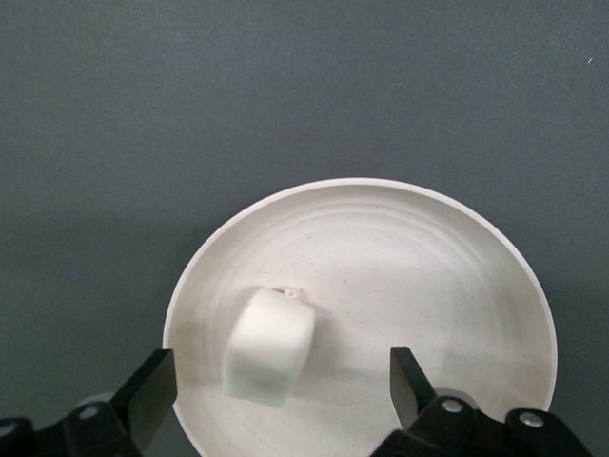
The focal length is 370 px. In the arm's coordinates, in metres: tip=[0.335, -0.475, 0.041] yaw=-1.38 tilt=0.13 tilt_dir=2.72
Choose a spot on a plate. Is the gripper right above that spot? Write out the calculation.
Plate: pixel (396, 266)
Spot straight below the gripper: (286, 361)
Error right in the image ≈ 0.055 m
Error up in the image ≈ 0.035 m
Image right, in the arm's axes = (cos(yaw), sin(yaw)) = (cos(-1.38), sin(-1.38)) = (0.190, -0.982)
Image up, in the arm's axes = (-sin(yaw), cos(yaw)) = (0.982, 0.190)
Move = error right × image right + error up × image up = 0.055 × (0.190, -0.982) + 0.035 × (0.982, 0.190) = (0.045, -0.047) m
New position = tip + move = (0.335, -0.475) + (0.045, -0.047) = (0.380, -0.522) m
Length of the move = √(0.045² + (-0.047)²) = 0.065 m
Lined up (within 0.02 m)? 0.065 ≥ 0.02, so no
